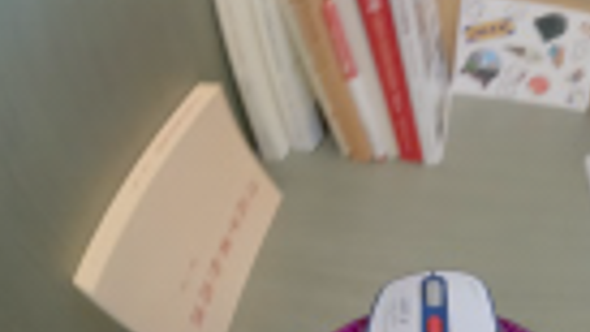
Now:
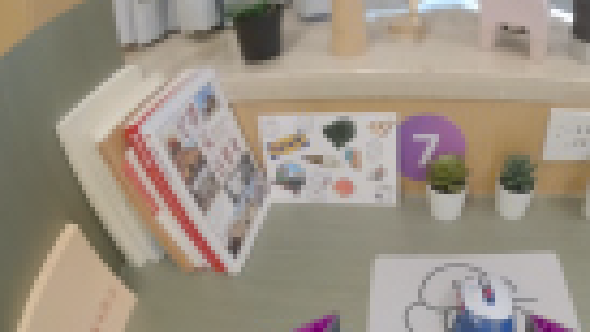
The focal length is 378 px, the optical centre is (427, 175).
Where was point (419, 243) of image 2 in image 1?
out of view
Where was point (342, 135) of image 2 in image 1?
[552, 29]
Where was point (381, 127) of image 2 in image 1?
out of view
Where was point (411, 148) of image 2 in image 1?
out of view
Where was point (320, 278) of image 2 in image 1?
[536, 172]
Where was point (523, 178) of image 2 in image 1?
out of view
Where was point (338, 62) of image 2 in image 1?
out of view
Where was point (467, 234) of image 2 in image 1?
out of view
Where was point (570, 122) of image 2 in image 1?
out of view
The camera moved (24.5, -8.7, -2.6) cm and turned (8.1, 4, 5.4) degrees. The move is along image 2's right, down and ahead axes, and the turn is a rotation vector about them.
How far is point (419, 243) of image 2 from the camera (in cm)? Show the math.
In image 1: out of view, so can't triangulate
Depth by eye ≈ 53.2 cm
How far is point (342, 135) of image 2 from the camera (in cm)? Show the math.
In image 1: (552, 29)
Lens distortion: too large to triangulate
Depth by eye ≈ 53.8 cm
